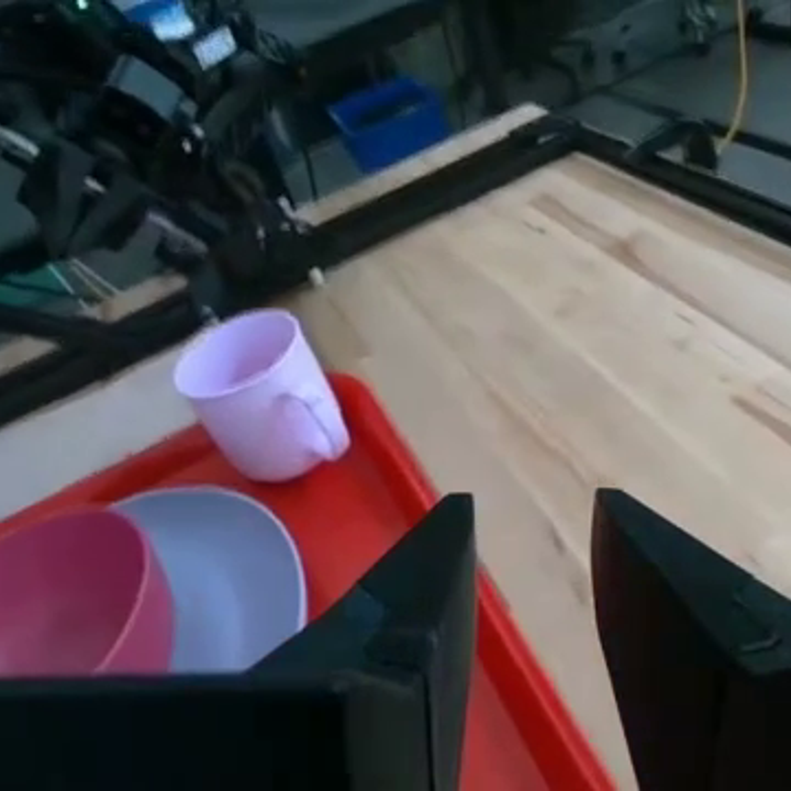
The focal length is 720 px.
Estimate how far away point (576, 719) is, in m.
0.31
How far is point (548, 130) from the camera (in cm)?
78.4
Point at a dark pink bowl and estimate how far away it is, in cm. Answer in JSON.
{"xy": [45, 607], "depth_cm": 39.0}
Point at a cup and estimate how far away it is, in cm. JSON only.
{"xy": [251, 396], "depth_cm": 42.6}
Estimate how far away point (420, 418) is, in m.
0.50
